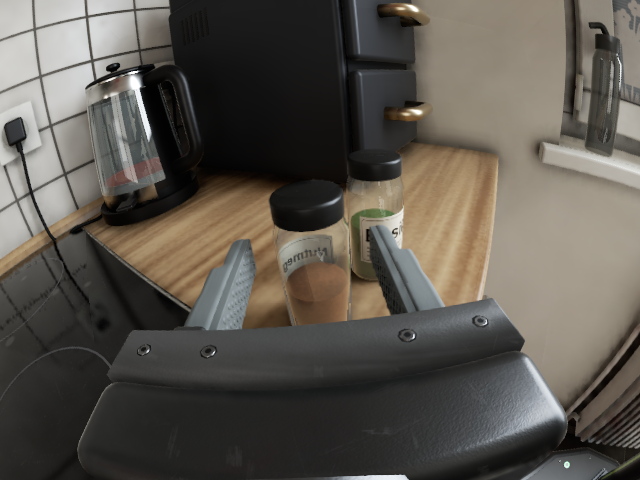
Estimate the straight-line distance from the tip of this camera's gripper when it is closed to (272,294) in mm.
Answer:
81

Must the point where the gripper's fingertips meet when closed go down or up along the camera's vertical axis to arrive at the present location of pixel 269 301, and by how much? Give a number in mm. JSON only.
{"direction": "down", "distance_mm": 42}

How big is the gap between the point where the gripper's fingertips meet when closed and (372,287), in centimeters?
8.2

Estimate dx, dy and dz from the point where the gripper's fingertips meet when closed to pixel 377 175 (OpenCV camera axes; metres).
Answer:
(0.042, -0.046, 0.021)

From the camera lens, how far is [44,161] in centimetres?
33.9

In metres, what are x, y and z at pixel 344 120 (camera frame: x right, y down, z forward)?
(0.030, -0.146, 0.343)

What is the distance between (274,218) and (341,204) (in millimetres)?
34

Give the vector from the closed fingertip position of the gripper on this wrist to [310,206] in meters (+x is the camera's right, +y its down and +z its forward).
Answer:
(0.001, -0.020, -0.029)

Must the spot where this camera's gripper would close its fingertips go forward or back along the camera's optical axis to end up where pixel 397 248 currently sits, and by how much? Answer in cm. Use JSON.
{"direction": "back", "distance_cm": 3.1}

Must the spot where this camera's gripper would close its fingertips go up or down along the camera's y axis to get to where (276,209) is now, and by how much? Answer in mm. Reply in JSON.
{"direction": "up", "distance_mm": 19}

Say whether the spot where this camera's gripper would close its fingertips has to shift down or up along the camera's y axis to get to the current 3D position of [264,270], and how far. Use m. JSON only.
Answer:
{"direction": "down", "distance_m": 0.022}

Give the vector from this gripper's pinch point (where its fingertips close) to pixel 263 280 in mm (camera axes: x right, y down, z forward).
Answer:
(-42, 29, 80)

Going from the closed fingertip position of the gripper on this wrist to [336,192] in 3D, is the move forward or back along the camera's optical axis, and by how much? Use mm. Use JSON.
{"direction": "back", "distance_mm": 18}

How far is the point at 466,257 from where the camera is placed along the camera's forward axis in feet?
0.795

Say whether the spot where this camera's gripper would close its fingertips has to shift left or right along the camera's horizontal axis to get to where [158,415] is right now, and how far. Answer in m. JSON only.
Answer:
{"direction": "left", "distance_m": 0.030}

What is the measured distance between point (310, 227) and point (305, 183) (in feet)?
0.109

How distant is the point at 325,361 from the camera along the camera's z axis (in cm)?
6.4

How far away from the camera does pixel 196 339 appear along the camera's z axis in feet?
0.240

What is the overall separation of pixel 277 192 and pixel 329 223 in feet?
0.110

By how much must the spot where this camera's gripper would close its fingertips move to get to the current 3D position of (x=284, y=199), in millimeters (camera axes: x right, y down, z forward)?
(-12, -24, -20)
